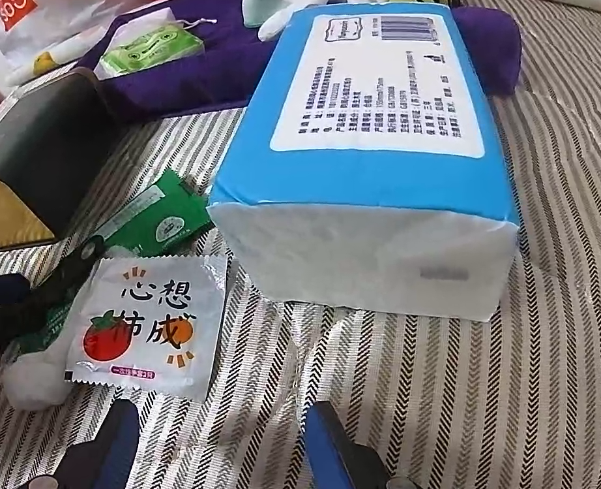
Say the depth of the bed near (539, 320).
Roughly 13.1 cm.
Say the depth of the blue tissue pack near (371, 151).
Roughly 11.1 cm.
Say the depth of pixel (503, 81).
Roughly 20.9 cm.
Say the depth of the white sachet near (149, 326).
Roughly 15.0 cm.
Say the depth of pixel (472, 262).
Roughly 10.9 cm.
